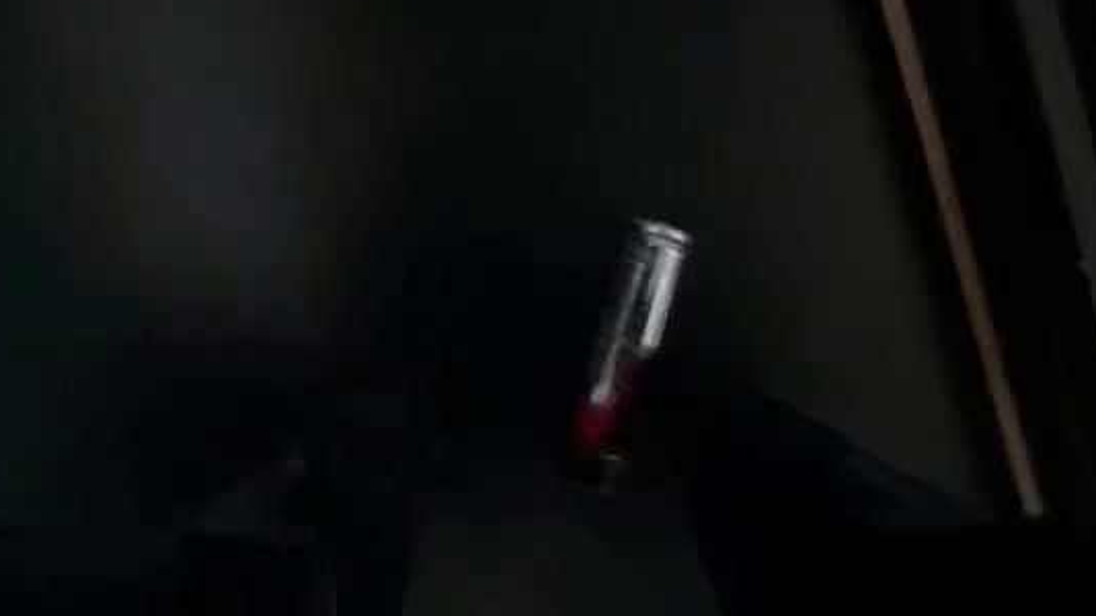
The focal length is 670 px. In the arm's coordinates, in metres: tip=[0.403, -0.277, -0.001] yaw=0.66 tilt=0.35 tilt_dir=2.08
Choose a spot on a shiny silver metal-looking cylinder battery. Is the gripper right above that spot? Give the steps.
Shiny silver metal-looking cylinder battery: pixel (629, 337)
Going straight down, the gripper lands at: (532, 380)
Offset right in the picture ≈ 0.015 m
Offset up in the picture ≈ 0.008 m
Picture right, in the arm's axes = (cos(yaw), sin(yaw)) = (cos(0.66), sin(0.66)) = (0.790, 0.613)
Picture up, in the arm's axes = (-sin(yaw), cos(yaw)) = (-0.613, 0.790)
Move = offset right × picture right + offset up × picture up = 0.015 × (0.790, 0.613) + 0.008 × (-0.613, 0.790) = (0.007, 0.016) m
Target = tip + move = (0.403, -0.277) + (0.007, 0.016) = (0.410, -0.261) m
Distance to move = √(0.007² + 0.016²) = 0.017 m
Lined up (within 0.02 m)? 0.017 < 0.02, so yes
